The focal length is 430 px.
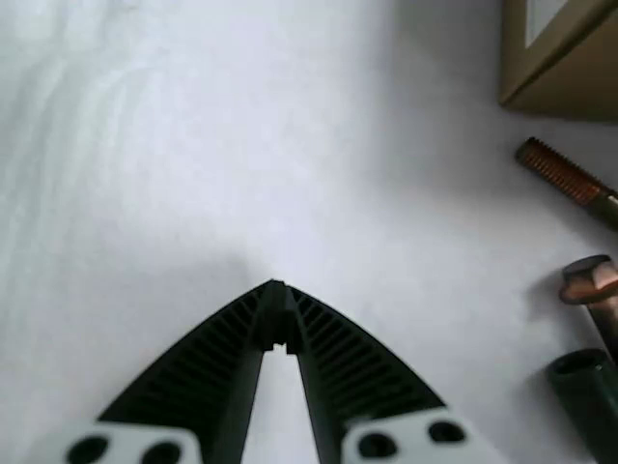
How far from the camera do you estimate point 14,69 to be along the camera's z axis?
0.545 feet

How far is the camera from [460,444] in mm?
74

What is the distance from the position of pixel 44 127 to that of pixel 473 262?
162mm

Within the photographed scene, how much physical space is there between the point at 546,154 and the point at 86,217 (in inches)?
6.33

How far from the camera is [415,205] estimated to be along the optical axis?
0.507 feet

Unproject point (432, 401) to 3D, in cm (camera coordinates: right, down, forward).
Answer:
(2.4, 3.4, 8.7)

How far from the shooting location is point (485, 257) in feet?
0.495

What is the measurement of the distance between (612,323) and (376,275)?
0.073 meters

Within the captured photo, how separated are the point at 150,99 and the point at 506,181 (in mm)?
133

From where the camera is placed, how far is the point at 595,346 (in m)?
0.145

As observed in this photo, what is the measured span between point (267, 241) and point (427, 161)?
64mm

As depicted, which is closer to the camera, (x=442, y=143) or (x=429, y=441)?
(x=429, y=441)

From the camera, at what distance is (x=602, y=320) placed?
0.136 m

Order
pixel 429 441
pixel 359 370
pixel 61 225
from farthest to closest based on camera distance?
pixel 61 225
pixel 359 370
pixel 429 441

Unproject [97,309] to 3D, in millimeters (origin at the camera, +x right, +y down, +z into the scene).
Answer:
(-72, 27, 149)

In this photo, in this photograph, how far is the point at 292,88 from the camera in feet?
0.535

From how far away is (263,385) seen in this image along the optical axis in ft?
0.473

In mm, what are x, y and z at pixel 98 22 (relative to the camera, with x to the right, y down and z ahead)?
(-81, -81, 169)

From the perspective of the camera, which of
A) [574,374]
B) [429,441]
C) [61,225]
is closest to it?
[429,441]

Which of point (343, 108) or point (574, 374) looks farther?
point (343, 108)

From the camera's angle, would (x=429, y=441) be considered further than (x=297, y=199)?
No

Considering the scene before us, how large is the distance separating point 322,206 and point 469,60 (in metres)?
0.079

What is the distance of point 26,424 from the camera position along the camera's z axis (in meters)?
0.143
